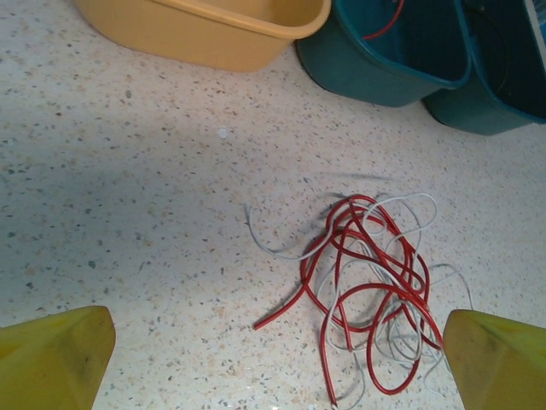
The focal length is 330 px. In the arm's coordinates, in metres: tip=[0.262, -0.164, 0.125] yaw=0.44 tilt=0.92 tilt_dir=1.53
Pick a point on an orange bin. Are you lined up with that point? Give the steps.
Orange bin: pixel (226, 34)
Going straight down, the gripper lands at: (173, 317)
Error right in the image ≈ 0.002 m
Error up in the image ≈ 0.157 m
Image right, in the arm's axes = (cos(yaw), sin(yaw)) = (cos(0.44), sin(0.44)) = (0.905, 0.426)
Image up, in the arm's axes = (-sin(yaw), cos(yaw)) = (-0.426, 0.905)
Move = error right × image right + error up × image up = 0.002 × (0.905, 0.426) + 0.157 × (-0.426, 0.905) = (-0.065, 0.143) m
Target = tip + move = (0.262, -0.164) + (-0.065, 0.143) = (0.197, -0.021) m
Distance to move = √((-0.065)² + 0.143²) = 0.157 m
Lined up (within 0.02 m)? 0.157 ≥ 0.02, so no
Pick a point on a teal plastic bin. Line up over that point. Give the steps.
Teal plastic bin: pixel (420, 59)
Going straight down, the gripper lands at: (173, 317)
Error right in the image ≈ 0.219 m
Error up in the image ≈ 0.253 m
Image right, in the arm's axes = (cos(yaw), sin(yaw)) = (cos(0.44), sin(0.44)) = (0.905, 0.426)
Image up, in the arm's axes = (-sin(yaw), cos(yaw)) = (-0.426, 0.905)
Move = error right × image right + error up × image up = 0.219 × (0.905, 0.426) + 0.253 × (-0.426, 0.905) = (0.090, 0.322) m
Target = tip + move = (0.262, -0.164) + (0.090, 0.322) = (0.352, 0.158) m
Distance to move = √(0.090² + 0.322²) = 0.334 m
Lined up already (within 0.02 m)? 0.334 ≥ 0.02, so no
